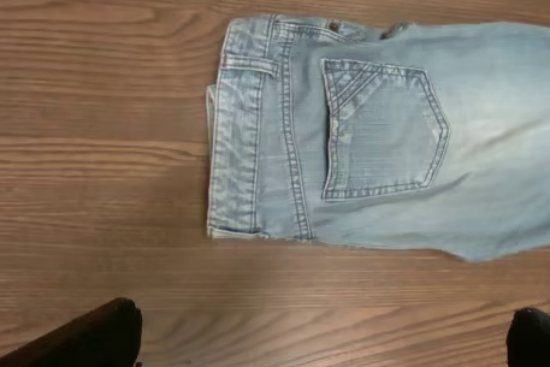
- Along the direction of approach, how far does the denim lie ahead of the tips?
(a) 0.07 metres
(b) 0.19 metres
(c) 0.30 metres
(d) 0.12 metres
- c
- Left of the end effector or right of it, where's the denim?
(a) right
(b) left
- a
